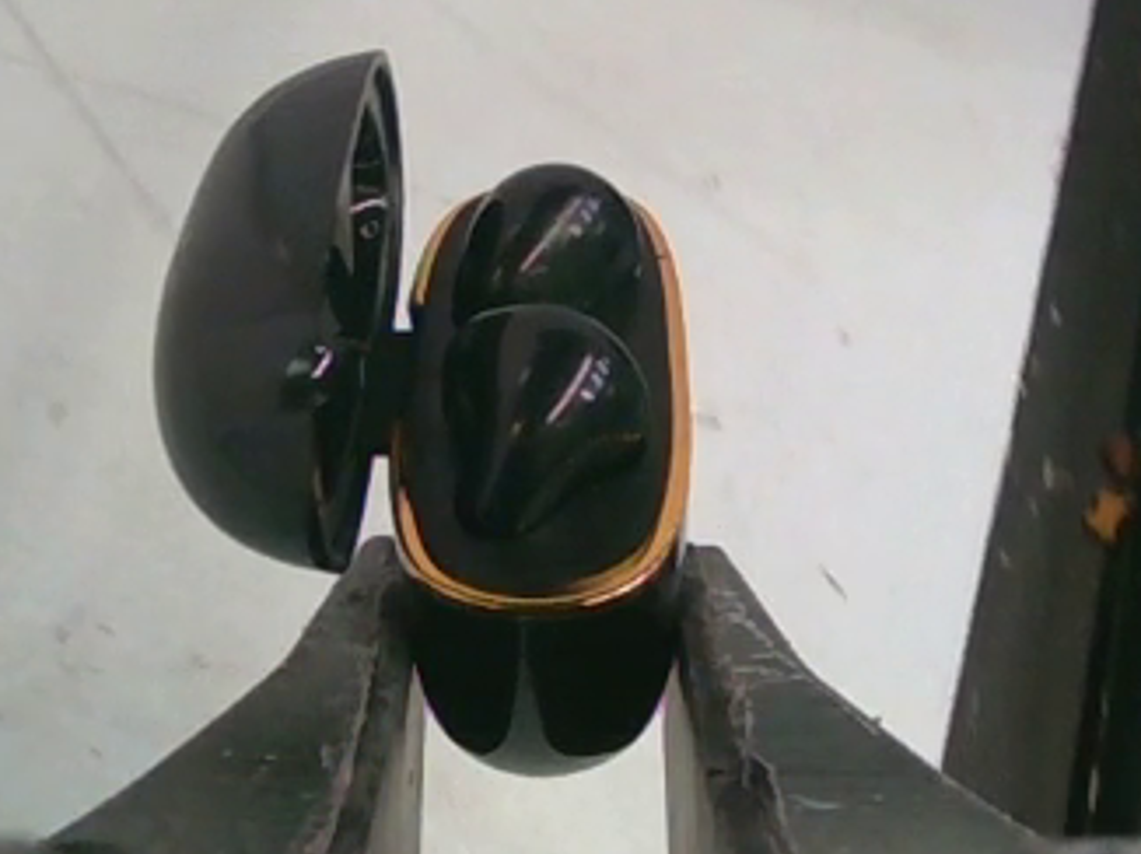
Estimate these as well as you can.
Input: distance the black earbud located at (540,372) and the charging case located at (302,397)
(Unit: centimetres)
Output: The black earbud located at (540,372) and the charging case located at (302,397) sit about 2.0 centimetres from each other.
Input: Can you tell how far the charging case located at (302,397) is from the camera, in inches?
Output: The distance between the lens and the charging case located at (302,397) is 4.1 inches.
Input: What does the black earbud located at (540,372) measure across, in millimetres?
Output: To grasp the black earbud located at (540,372), the gripper must open about 15 millimetres.
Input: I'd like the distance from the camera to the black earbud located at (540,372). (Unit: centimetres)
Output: The z-distance from the camera to the black earbud located at (540,372) is 11.5 centimetres.
